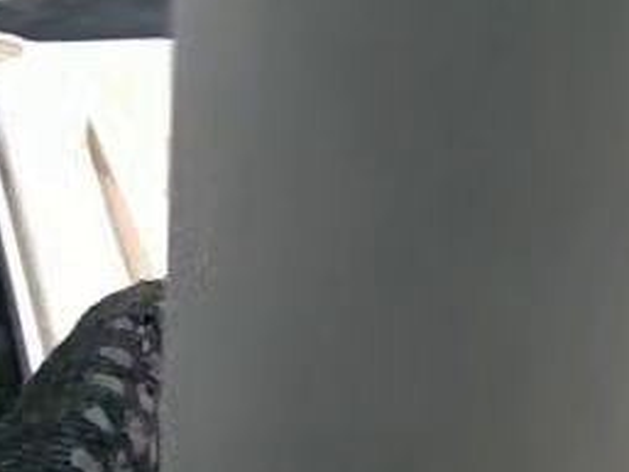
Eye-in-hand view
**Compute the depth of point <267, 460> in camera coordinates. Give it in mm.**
56 millimetres

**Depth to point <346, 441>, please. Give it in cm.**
5.4 centimetres

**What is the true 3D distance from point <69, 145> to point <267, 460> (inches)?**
15.9 inches

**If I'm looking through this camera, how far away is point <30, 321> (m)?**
0.333 metres

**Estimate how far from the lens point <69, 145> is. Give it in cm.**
44.3 centimetres

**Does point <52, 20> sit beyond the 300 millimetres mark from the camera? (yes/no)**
yes

